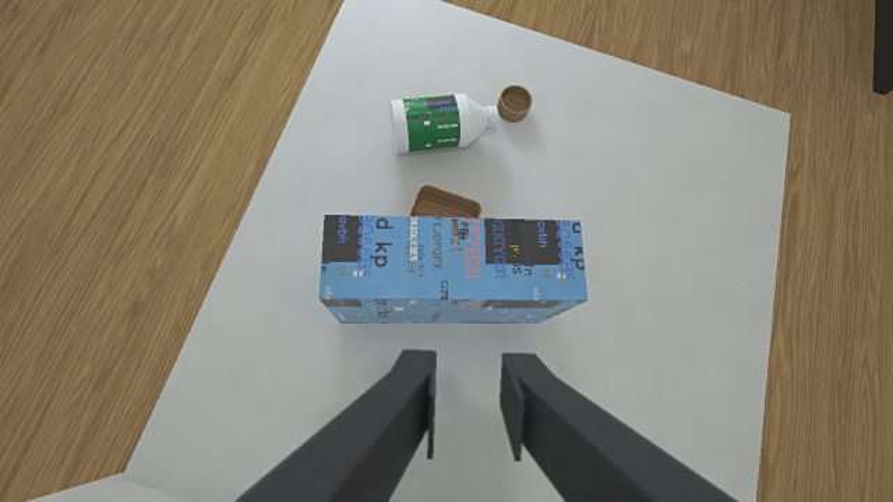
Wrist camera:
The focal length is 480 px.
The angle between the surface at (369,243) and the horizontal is 0°.
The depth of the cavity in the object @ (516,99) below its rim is 1.9 centimeters.
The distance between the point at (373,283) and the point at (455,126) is 26.5 centimeters.
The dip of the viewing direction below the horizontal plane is 73°.
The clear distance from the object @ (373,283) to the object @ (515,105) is 20.6 centimeters.
